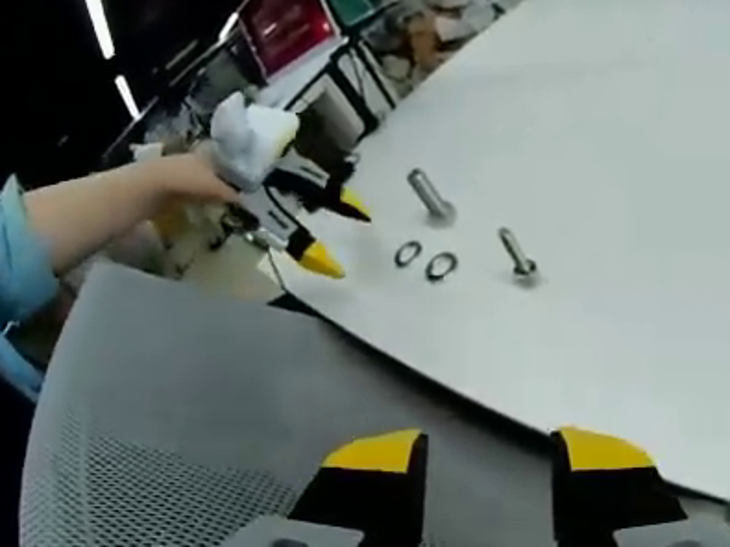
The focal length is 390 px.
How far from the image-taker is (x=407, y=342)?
0.350 meters

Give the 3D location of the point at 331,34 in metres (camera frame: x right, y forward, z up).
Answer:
(-0.097, 0.696, 0.481)

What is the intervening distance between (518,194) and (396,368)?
0.217 meters

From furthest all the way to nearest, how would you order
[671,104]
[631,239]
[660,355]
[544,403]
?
[671,104] → [631,239] → [544,403] → [660,355]

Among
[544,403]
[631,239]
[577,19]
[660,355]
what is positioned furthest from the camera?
[577,19]

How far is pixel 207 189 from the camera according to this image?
0.373 metres

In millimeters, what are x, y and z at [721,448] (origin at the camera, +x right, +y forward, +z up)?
(192, 135, -107)

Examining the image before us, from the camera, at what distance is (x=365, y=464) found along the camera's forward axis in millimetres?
90

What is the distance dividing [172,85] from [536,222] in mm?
5645

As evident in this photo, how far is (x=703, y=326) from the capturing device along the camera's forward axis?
0.183 m

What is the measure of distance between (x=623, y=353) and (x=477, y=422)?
0.397 feet

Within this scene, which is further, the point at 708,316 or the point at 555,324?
the point at 555,324

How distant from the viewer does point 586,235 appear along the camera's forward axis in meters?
0.291

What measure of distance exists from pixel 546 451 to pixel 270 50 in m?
1.004

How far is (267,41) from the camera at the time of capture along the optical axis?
2.795ft

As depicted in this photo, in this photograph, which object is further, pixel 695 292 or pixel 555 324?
pixel 555 324

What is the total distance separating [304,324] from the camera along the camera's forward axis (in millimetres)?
429

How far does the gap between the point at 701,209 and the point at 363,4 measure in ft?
7.406

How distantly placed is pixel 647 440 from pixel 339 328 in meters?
0.335

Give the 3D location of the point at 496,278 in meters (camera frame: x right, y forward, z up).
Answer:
(0.114, 0.329, -0.004)

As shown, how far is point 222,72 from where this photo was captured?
12.969ft

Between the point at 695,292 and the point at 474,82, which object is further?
the point at 474,82

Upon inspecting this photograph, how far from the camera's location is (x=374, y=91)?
2536 mm
